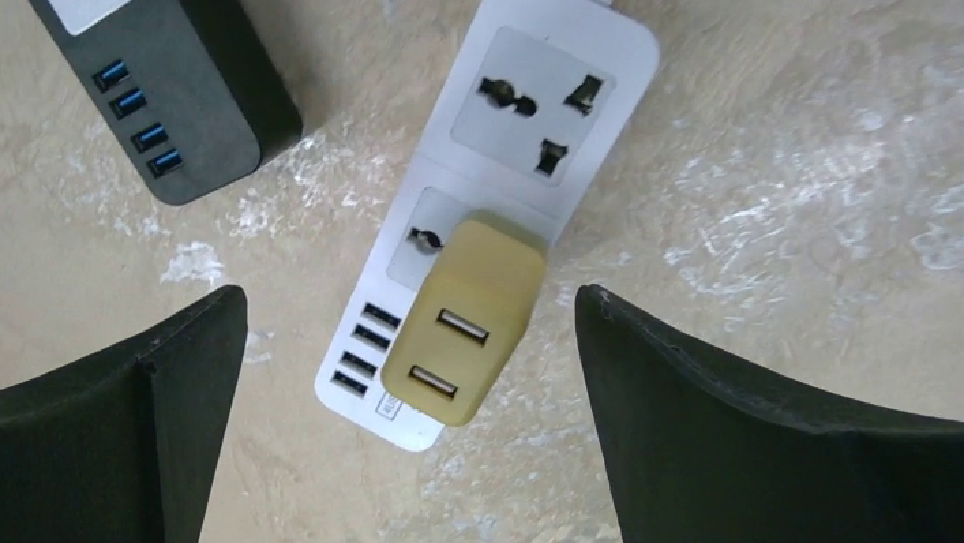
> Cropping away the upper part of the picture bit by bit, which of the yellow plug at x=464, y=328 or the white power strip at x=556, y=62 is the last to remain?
the yellow plug
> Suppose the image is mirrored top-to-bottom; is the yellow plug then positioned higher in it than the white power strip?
yes
